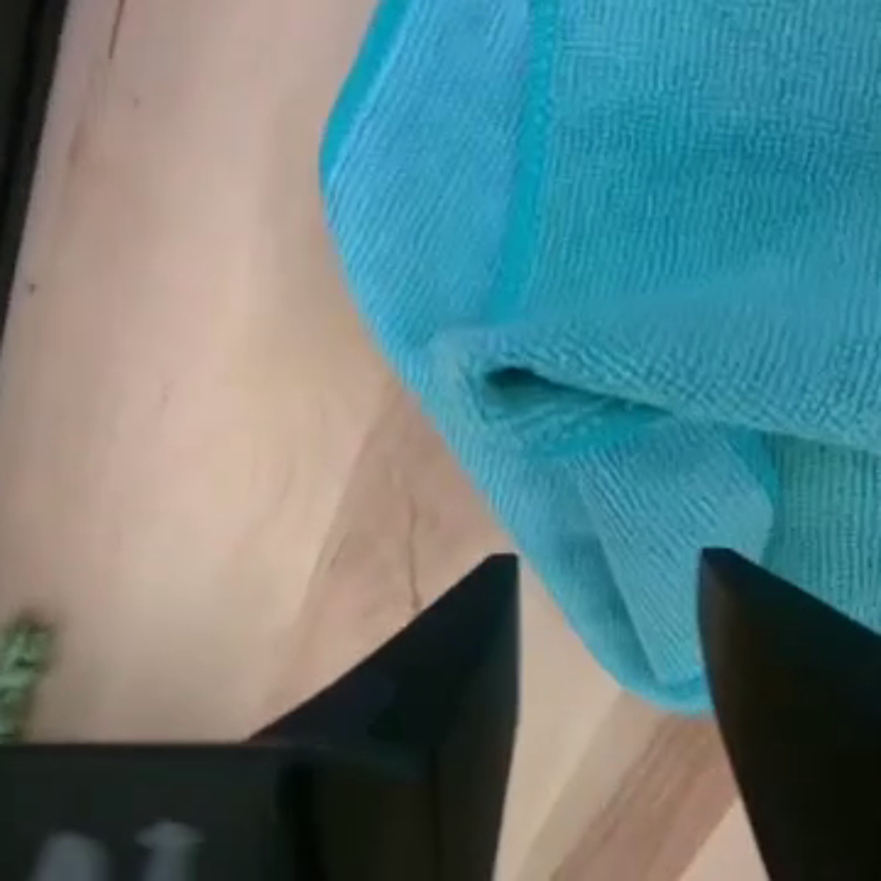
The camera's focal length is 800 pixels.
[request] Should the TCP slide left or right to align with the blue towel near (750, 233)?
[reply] right
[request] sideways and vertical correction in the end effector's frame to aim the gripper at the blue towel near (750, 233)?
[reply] right 3.3 cm, up 4.2 cm
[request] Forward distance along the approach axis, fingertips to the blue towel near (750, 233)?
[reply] approximately 6.6 cm
